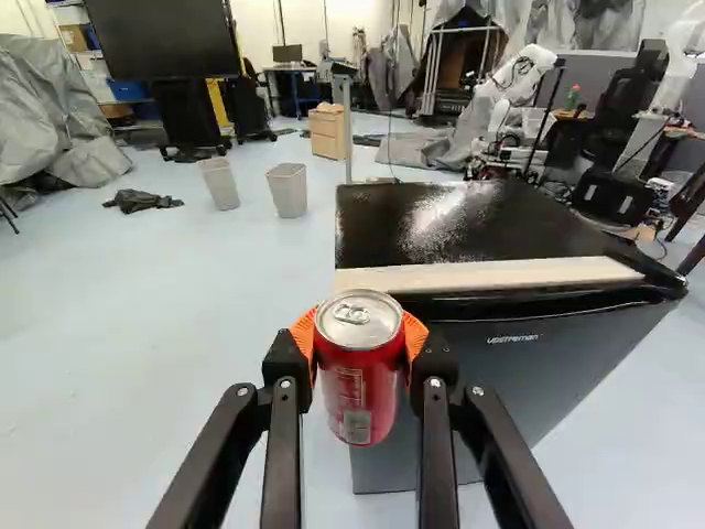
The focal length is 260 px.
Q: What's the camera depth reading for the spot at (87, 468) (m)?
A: 0.83
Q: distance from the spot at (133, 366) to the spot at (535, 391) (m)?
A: 1.49
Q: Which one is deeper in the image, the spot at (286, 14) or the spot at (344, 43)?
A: spot at (344, 43)
